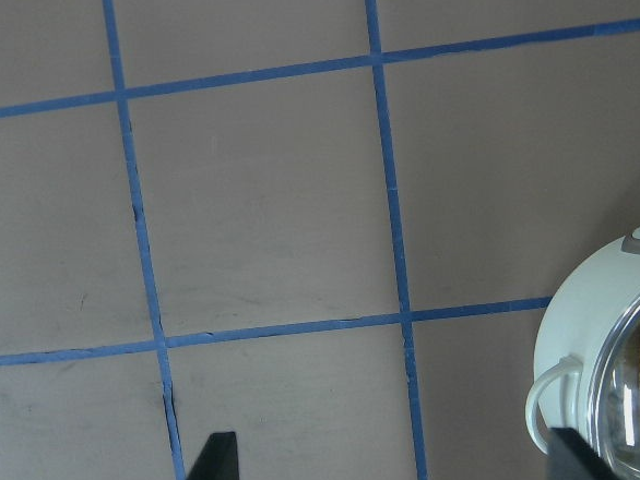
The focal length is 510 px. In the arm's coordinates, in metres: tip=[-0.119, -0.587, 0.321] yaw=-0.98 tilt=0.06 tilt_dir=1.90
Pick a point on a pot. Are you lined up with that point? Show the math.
Pot: at (576, 314)
Spot straight below the gripper: (383, 290)
Gap right in the image ≈ 0.147 m
Gap up in the image ≈ -0.007 m
Image right, in the arm's axes = (cos(yaw), sin(yaw)) = (cos(-0.98), sin(-0.98)) = (0.557, -0.830)
Image up, in the arm's axes = (-sin(yaw), cos(yaw)) = (0.830, 0.557)
Move = gap right · image right + gap up · image up = 0.147 · (0.557, -0.830) + (-0.007) · (0.830, 0.557) = (0.076, -0.126) m
Target = tip + move = (-0.119, -0.587) + (0.076, -0.126) = (-0.043, -0.713) m
Distance to move = √(0.076² + (-0.126)²) = 0.147 m
Lined up (within 0.02 m)? 0.147 ≥ 0.02, so no
